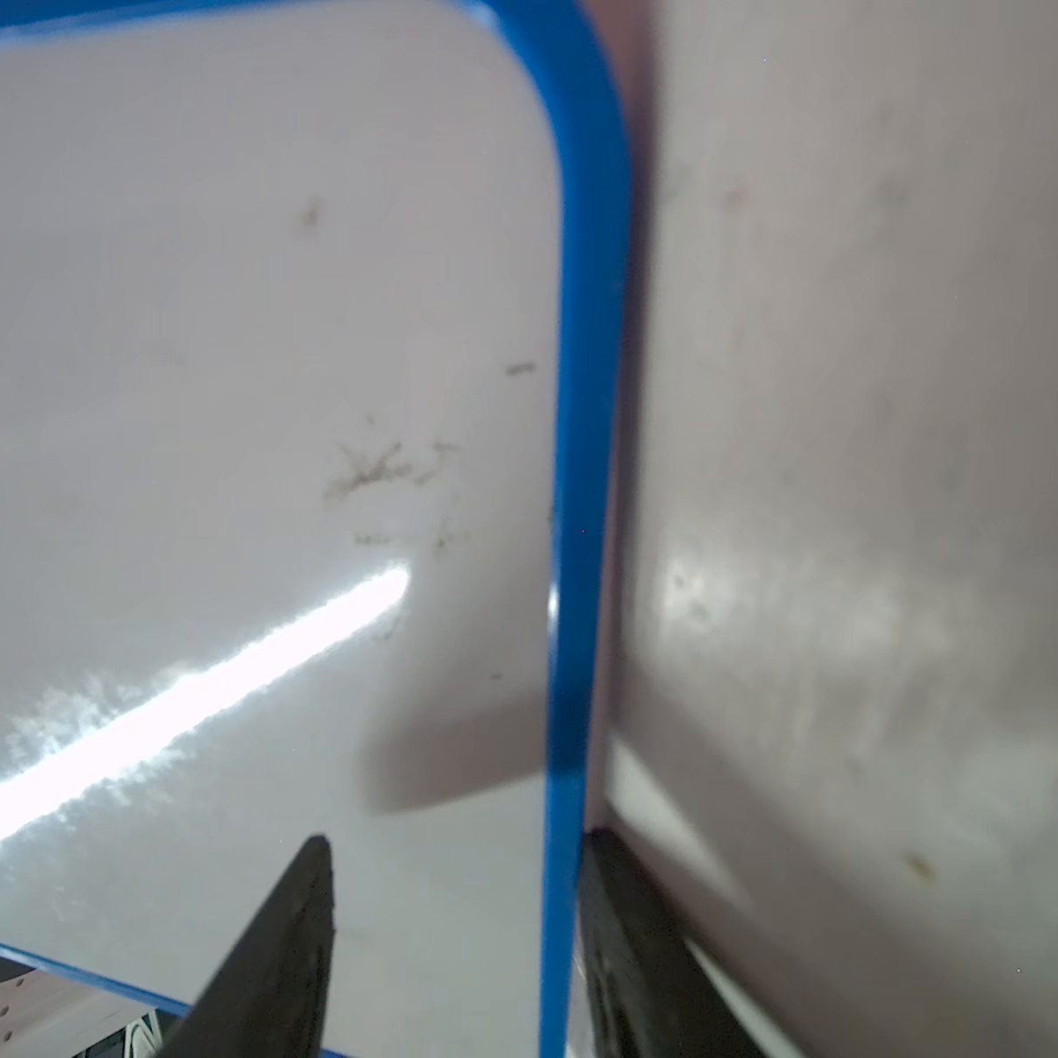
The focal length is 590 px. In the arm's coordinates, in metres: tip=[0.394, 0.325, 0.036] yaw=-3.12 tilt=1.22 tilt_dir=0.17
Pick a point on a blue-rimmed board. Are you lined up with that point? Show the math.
Blue-rimmed board: pixel (134, 324)
Spot straight below the gripper: (548, 835)
Gap right in the image ≈ -0.036 m
Gap up in the image ≈ 0.073 m
Image right, in the arm's axes = (cos(yaw), sin(yaw)) = (cos(-3.12), sin(-3.12)) = (-1.000, -0.022)
Image up, in the arm's axes = (-sin(yaw), cos(yaw)) = (0.022, -1.000)
Move = gap right * image right + gap up * image up = -0.036 * (-1.000, -0.022) + 0.073 * (0.022, -1.000) = (0.038, -0.072) m
Target = tip + move = (0.394, 0.325) + (0.038, -0.072) = (0.432, 0.253) m
Distance to move = sqrt(0.038^2 + (-0.072)^2) = 0.081 m
Lined up (within 0.02 m)? 0.081 >= 0.02, so no
